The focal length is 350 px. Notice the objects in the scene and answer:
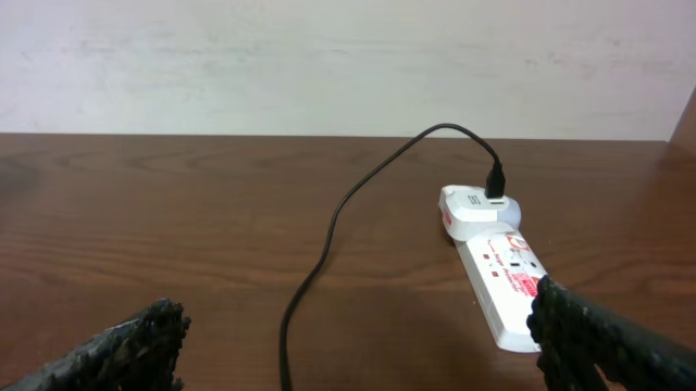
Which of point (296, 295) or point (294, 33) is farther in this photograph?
point (294, 33)

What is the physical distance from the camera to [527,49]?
54.5 centimetres

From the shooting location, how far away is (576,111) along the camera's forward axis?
0.60m

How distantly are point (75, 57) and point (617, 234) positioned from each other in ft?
2.62

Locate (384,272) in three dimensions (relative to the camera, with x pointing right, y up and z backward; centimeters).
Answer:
(3.9, -7.6, -34.4)

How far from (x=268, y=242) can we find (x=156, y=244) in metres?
0.12

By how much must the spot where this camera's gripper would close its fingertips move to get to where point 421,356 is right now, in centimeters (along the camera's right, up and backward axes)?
(5.8, -8.9, -17.1)

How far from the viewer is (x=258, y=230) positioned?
15.57 inches

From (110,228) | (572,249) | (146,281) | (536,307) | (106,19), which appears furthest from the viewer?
(106,19)

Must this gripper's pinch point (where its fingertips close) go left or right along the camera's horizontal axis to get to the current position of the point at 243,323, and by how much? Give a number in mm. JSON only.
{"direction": "left", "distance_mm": 84}

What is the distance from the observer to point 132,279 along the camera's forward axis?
13.03 inches

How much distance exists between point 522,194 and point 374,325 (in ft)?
0.97

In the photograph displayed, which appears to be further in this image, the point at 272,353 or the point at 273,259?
the point at 273,259

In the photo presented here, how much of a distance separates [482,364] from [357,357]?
93mm

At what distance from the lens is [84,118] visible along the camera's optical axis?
0.61 meters

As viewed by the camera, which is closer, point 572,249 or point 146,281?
point 146,281

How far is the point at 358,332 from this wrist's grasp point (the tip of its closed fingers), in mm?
205

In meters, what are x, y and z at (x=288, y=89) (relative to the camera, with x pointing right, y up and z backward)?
(-0.092, 0.172, -0.581)

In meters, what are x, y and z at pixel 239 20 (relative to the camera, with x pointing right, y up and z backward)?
(-0.157, 0.261, -0.526)

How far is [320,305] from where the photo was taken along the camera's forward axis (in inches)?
12.12

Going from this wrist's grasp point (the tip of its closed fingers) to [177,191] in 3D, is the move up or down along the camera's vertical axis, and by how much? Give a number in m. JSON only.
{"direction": "up", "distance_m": 0.038}

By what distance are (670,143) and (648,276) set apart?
42.2 cm

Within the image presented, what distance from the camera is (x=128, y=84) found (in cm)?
57.7

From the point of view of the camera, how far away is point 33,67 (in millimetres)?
565

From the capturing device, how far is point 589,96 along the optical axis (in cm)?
58.3

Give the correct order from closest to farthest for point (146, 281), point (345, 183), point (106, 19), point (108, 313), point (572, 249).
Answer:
point (108, 313) → point (146, 281) → point (572, 249) → point (345, 183) → point (106, 19)

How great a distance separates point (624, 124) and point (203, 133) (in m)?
0.74
